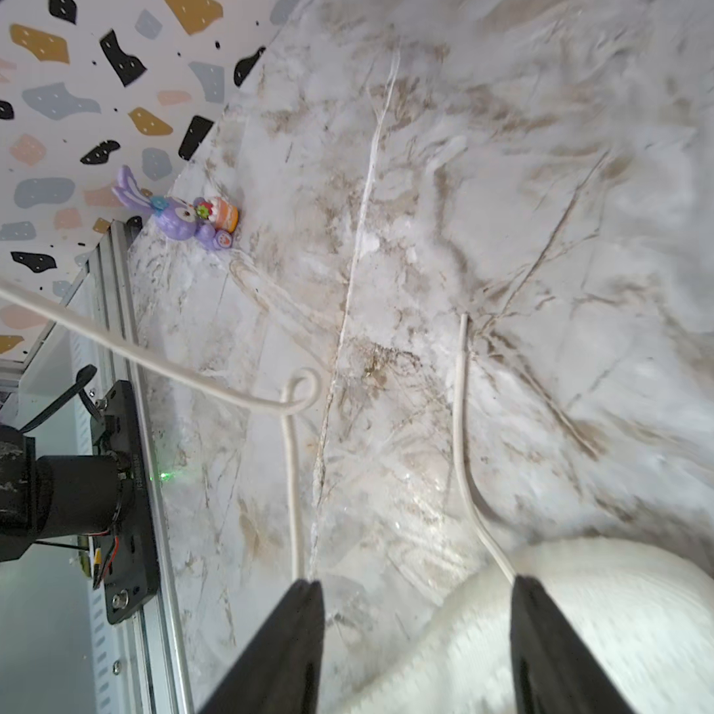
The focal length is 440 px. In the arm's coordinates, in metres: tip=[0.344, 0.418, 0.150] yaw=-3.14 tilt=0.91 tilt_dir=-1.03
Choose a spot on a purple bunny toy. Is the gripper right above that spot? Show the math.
Purple bunny toy: pixel (183, 224)
Spot straight below the gripper: (563, 547)
Error right in the picture ~ -0.280 m
Error up in the picture ~ 0.212 m
Picture right, in the arm's axes = (cos(yaw), sin(yaw)) = (cos(-3.14), sin(-3.14)) = (-1.000, -0.002)
Picture up, in the arm's axes = (-sin(yaw), cos(yaw)) = (0.002, -1.000)
Move = error right * picture right + error up * picture up = -0.280 * (-1.000, -0.002) + 0.212 * (0.002, -1.000) = (0.280, -0.211) m
Goal = tip + move = (0.344, 0.418) + (0.280, -0.211) = (0.624, 0.207) m
Length of the move = sqrt(0.280**2 + (-0.211)**2) = 0.351 m
Lined up (within 0.02 m)? 0.351 >= 0.02, so no
